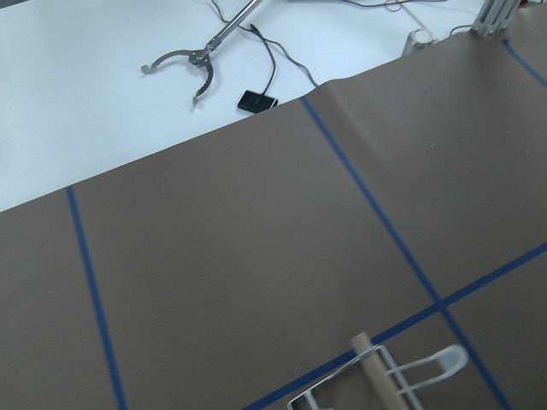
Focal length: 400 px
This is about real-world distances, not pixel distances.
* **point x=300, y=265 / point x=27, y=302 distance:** 37 centimeters
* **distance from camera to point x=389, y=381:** 47 centimeters
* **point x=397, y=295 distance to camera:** 53 centimeters
